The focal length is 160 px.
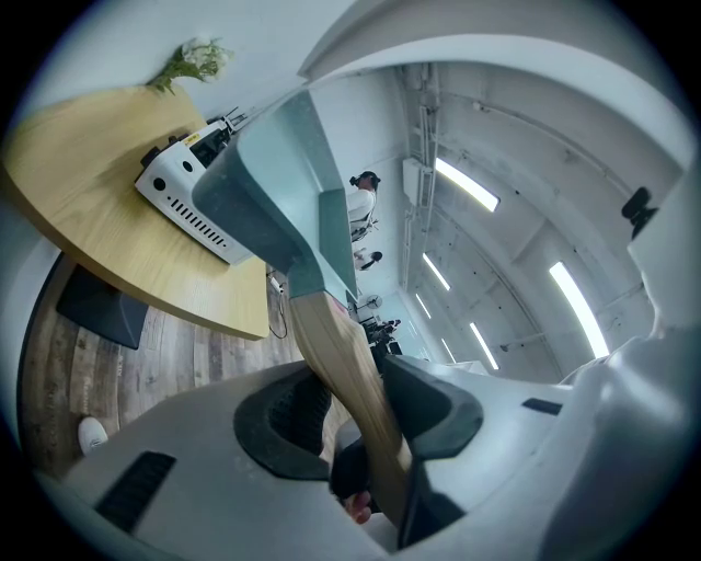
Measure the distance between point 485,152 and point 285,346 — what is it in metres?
3.445

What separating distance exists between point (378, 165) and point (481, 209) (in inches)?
87.20

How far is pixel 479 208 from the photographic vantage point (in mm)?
2436

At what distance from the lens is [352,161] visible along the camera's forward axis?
2867mm

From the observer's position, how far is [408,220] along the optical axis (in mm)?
4104

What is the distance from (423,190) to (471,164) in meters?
1.165

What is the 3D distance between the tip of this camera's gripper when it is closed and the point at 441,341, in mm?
6591

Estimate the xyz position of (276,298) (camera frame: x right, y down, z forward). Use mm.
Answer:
(-914, 241, 1879)

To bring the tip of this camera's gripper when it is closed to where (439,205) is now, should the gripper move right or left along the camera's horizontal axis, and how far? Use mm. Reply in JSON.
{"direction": "right", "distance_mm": 2059}

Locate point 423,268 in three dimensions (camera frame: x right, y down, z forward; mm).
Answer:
(2668, -362, 5955)

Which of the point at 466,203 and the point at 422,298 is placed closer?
the point at 466,203

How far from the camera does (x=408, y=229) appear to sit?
4396mm

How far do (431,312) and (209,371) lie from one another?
22.535 ft

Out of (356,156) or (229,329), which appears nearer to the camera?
(229,329)

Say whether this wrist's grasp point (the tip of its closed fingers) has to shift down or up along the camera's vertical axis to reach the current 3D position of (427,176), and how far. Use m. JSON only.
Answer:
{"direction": "up", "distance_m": 2.008}

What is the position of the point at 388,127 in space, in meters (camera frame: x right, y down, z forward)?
(0.675, -2.863, 2.452)

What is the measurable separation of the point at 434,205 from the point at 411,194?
27.53 inches

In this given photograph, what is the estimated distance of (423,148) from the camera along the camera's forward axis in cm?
247.1

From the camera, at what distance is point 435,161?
2.168 m

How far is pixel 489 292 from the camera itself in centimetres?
325.5

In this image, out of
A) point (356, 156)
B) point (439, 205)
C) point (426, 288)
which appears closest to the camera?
point (356, 156)

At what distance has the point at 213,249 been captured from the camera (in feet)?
0.869

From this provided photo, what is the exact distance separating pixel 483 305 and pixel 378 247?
346.3 cm

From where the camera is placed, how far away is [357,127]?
2345 mm

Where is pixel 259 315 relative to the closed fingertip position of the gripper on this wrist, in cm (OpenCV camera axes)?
(-23.7, 3.6, 26.0)

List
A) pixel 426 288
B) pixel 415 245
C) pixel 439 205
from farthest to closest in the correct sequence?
pixel 426 288
pixel 415 245
pixel 439 205

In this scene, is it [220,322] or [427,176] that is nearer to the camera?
[220,322]
